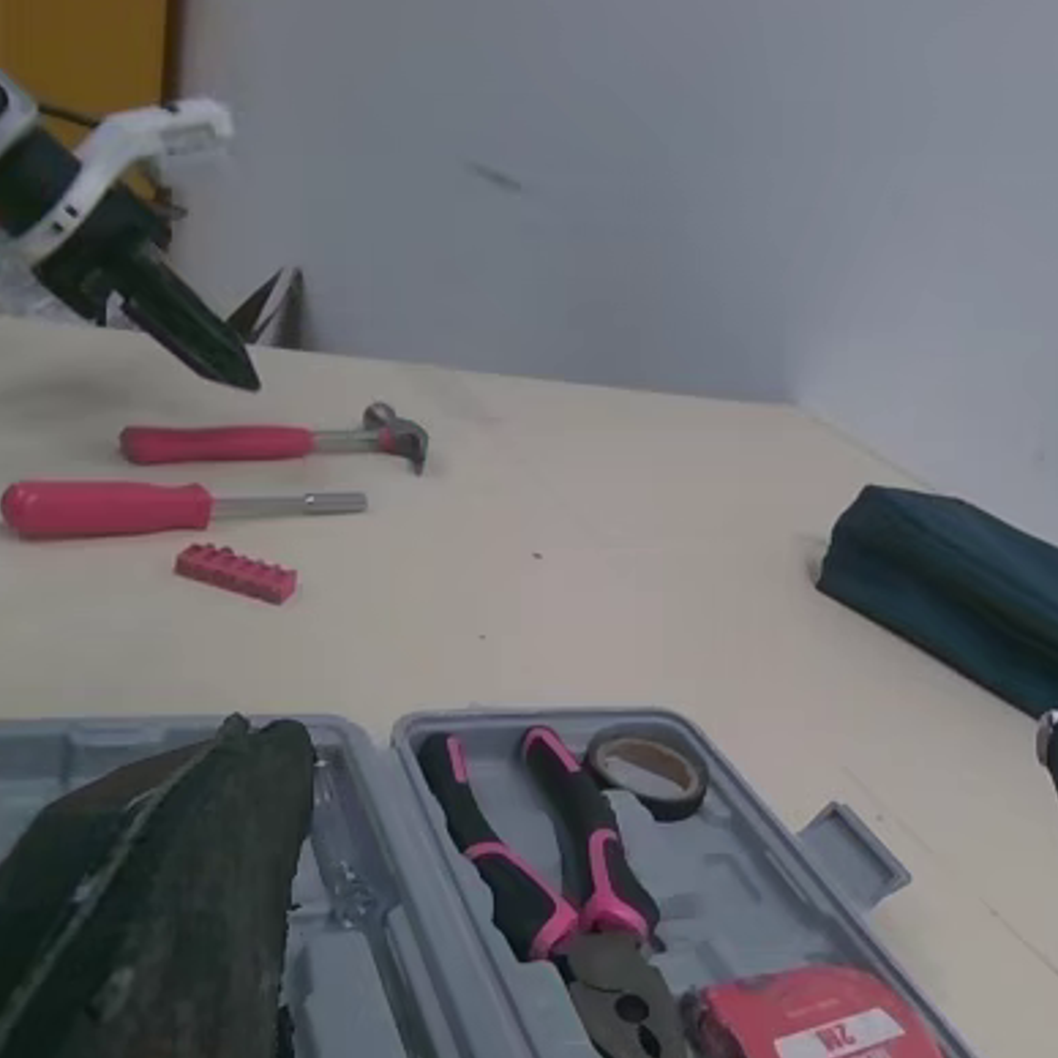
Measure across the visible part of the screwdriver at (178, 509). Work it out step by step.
True size ≈ 16.6 cm
Edge pixels: (1, 509), (361, 509)
Size in the image = 361 - 1 = 360 px
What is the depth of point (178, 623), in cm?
42.3
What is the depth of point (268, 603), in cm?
45.4
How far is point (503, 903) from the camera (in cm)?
30.4
